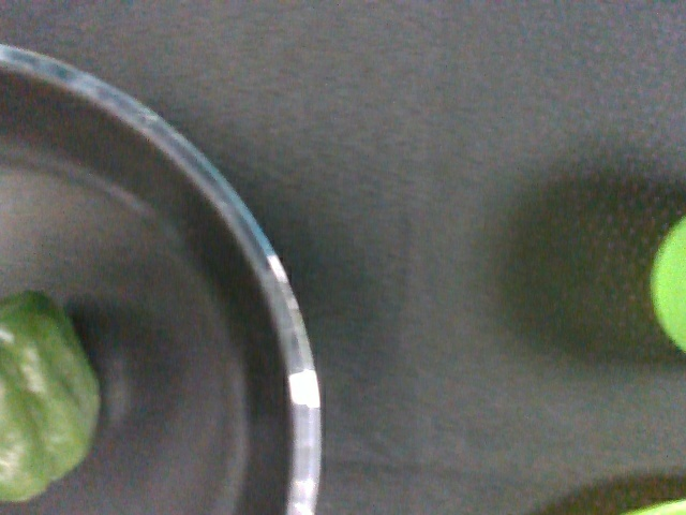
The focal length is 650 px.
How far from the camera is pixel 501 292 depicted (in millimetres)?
223

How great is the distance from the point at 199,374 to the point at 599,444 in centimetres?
13.7

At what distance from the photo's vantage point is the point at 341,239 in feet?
0.733

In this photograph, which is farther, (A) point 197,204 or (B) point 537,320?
(B) point 537,320

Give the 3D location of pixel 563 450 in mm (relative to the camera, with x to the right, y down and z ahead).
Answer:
(74, 65, 223)

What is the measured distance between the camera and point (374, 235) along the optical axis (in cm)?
22.3

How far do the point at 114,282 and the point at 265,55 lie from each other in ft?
0.305

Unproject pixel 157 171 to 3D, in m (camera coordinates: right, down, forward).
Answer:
(-0.057, -0.026, 0.198)

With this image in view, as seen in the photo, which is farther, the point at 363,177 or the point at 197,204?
the point at 363,177

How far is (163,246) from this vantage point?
0.722 feet

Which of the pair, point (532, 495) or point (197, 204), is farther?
point (532, 495)

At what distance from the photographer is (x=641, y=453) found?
222 mm

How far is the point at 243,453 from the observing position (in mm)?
218

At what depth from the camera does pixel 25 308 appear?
0.195 m

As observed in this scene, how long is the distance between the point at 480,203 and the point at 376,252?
0.129 feet

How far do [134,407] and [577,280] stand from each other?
15.6 centimetres

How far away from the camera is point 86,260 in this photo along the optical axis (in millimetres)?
223

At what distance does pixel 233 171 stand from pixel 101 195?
0.146ft

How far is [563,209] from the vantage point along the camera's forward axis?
0.222m

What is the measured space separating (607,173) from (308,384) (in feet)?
0.405

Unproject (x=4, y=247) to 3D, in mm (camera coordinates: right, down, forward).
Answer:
(-115, -4, 224)
